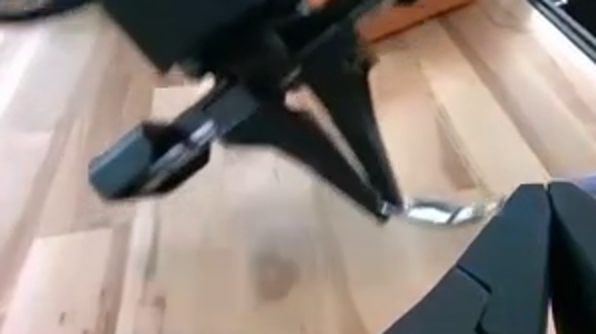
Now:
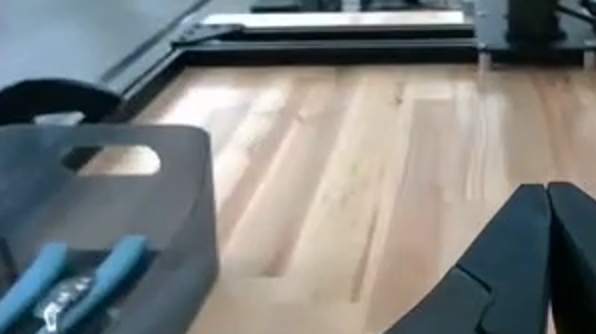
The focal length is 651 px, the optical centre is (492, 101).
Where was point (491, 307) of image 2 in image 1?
on the gripper
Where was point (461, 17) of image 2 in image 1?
out of view
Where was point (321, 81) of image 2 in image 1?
out of view
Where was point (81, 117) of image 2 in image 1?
out of view
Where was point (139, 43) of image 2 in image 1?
out of view
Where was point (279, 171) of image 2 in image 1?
out of view
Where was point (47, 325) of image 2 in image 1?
out of view
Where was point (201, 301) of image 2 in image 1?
out of view
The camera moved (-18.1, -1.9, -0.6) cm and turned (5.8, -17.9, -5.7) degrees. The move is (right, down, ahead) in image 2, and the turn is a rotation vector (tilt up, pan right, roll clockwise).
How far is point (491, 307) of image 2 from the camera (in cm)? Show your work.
Same point in image 1: it moves with the camera, so can't triangulate
Depth ≈ 6.4 cm
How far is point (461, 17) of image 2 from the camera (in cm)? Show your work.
Same point in image 1: out of view, so can't triangulate
Depth ≈ 79.7 cm
